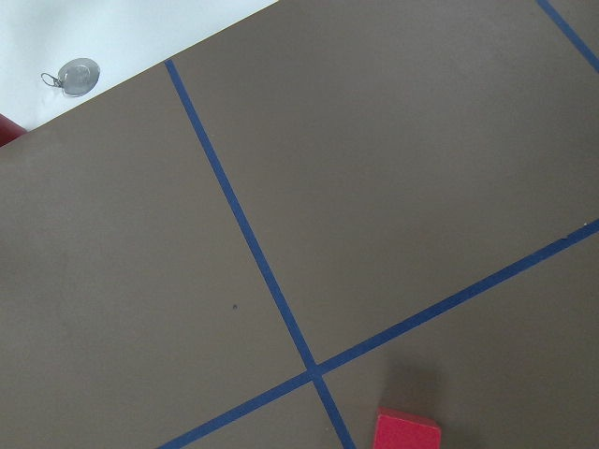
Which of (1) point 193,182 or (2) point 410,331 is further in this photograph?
(1) point 193,182

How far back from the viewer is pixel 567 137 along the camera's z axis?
43.6 cm

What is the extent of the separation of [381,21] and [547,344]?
382mm

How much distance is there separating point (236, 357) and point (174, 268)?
115 mm

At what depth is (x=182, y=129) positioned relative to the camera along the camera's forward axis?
503 millimetres

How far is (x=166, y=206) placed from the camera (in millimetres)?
481

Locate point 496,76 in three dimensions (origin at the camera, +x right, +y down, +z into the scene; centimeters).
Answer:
(21.0, -16.0, 46.3)

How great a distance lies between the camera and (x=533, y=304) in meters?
0.401

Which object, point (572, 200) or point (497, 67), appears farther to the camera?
point (497, 67)

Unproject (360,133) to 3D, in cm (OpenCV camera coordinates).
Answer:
(6.6, -10.1, 46.9)

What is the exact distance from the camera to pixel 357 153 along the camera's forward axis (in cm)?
46.4

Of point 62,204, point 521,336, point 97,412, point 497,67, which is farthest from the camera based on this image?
point 62,204

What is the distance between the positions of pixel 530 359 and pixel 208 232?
335 mm

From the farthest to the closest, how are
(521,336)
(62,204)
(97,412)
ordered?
(62,204) > (97,412) > (521,336)

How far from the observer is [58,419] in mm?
438

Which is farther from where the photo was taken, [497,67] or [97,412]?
[497,67]

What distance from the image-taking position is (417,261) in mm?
426

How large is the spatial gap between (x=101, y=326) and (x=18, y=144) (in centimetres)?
25.8

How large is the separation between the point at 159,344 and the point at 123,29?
49.5 cm

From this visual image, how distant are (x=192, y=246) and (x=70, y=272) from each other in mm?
141

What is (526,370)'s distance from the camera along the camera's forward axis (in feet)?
1.274

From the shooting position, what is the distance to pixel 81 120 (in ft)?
1.725

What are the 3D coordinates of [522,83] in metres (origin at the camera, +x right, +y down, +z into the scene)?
(0.235, -0.150, 0.456)
